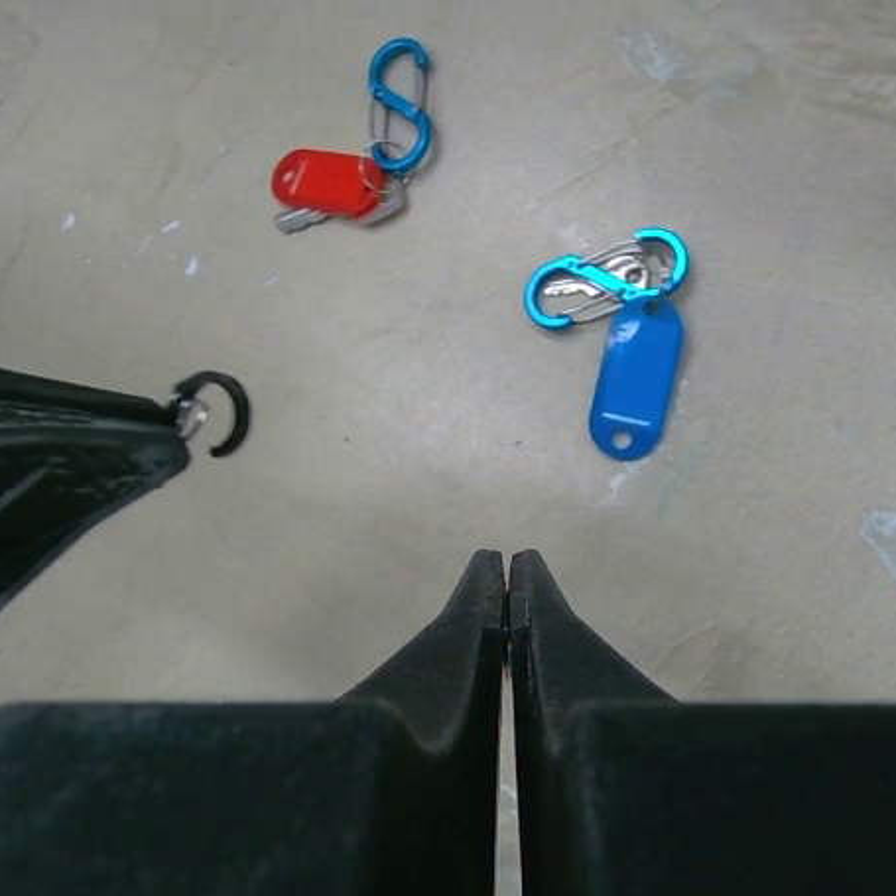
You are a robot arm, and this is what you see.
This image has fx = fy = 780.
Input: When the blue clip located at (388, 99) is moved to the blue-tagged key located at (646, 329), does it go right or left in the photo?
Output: right
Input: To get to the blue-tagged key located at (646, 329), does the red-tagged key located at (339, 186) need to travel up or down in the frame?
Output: down
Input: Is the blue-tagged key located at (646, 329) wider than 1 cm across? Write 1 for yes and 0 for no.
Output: 1
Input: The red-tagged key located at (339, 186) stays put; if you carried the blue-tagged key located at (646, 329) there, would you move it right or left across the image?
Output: left
